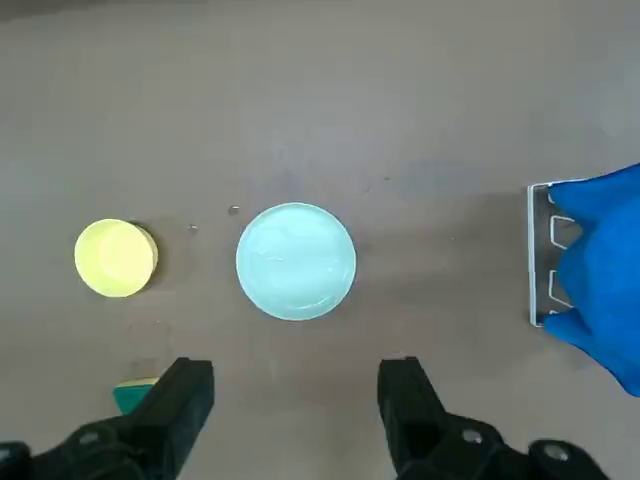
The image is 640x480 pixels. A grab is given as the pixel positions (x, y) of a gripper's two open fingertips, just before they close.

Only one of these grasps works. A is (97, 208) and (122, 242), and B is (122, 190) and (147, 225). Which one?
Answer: A

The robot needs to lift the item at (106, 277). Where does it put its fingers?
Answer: [[111, 209], [132, 243]]

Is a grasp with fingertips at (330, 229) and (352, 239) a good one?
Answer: No

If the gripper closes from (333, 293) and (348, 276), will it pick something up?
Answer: No

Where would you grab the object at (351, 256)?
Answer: [[330, 277], [354, 289]]

